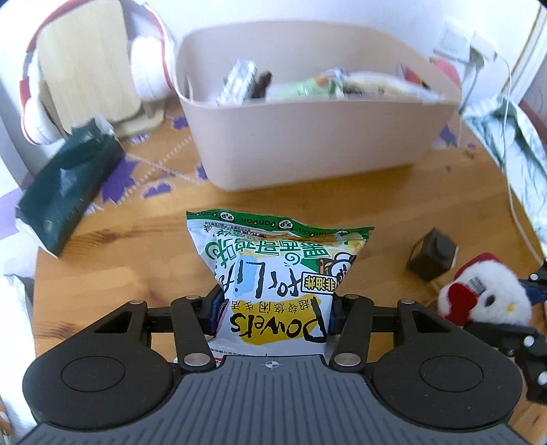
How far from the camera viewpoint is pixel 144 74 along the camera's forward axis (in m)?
0.222

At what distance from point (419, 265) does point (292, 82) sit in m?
0.296

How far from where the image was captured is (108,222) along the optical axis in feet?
0.795

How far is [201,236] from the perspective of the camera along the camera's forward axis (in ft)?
0.433

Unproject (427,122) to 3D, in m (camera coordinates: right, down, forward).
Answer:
(0.148, -0.097, 0.195)

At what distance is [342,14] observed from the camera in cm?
25.5

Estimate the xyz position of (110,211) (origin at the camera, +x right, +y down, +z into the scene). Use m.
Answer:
(-0.185, -0.014, 0.248)

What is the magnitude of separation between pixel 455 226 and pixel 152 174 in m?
0.374

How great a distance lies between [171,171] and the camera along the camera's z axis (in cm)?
27.5

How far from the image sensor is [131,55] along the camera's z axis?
0.666 ft

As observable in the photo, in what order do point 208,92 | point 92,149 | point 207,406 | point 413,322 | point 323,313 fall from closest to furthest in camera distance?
point 207,406 < point 413,322 < point 323,313 < point 92,149 < point 208,92

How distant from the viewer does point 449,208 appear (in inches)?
10.55

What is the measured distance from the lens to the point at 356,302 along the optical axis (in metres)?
0.096

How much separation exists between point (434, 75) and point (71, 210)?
0.469 meters

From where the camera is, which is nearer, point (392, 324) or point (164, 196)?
point (392, 324)

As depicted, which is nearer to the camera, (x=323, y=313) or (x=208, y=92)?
(x=323, y=313)

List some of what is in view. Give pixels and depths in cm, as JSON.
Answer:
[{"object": "desk", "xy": [119, 260], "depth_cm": 22.4}, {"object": "snack bag", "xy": [277, 274], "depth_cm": 11.6}, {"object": "beige bin", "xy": [307, 137], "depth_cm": 18.8}, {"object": "dark green pouch", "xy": [65, 192], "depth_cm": 21.2}]

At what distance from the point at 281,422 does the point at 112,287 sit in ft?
0.776
